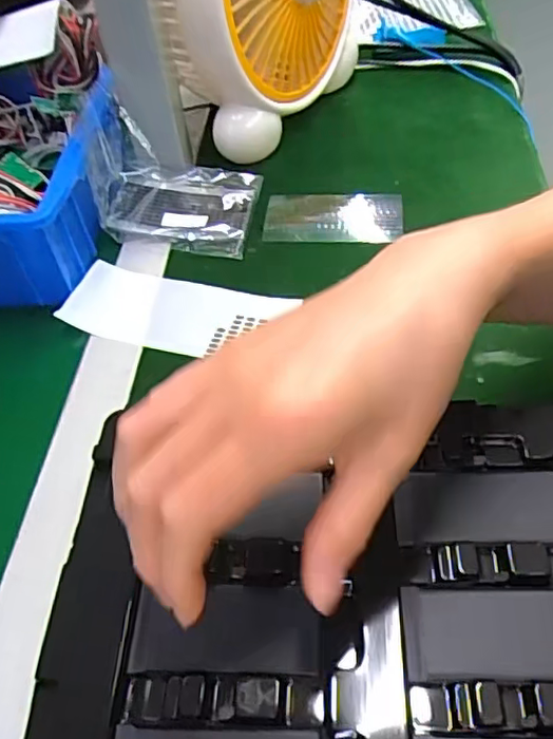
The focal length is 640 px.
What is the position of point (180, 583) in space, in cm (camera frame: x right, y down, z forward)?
(-3.1, 6.9, 20.8)

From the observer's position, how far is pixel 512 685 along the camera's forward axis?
245 millimetres

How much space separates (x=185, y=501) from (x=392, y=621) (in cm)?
11.8

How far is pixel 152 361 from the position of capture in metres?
0.427

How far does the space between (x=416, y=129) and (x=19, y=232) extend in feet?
1.171

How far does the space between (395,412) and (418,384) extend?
0.039 ft

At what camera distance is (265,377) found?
201 millimetres

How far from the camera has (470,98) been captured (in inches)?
23.55

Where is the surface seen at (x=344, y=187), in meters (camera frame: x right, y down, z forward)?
(0.057, -0.152, 0.530)

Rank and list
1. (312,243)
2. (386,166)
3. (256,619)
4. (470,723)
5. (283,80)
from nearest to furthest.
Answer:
(470,723)
(256,619)
(312,243)
(386,166)
(283,80)

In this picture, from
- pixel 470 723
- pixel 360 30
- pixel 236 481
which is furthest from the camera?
pixel 360 30

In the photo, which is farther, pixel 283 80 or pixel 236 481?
pixel 283 80

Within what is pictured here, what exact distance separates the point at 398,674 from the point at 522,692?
0.153 ft

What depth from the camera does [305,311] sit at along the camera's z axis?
232mm

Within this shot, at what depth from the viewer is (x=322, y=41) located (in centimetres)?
57.1

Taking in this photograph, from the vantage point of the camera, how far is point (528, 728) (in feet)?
0.767

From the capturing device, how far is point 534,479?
29.7 cm

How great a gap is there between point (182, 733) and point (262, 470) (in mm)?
120

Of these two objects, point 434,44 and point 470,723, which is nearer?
point 470,723

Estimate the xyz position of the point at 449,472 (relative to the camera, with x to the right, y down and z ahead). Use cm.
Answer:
(8.2, 4.9, 30.2)

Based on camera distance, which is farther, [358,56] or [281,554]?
[358,56]

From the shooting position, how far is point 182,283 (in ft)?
1.544

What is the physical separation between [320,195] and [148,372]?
0.211 meters
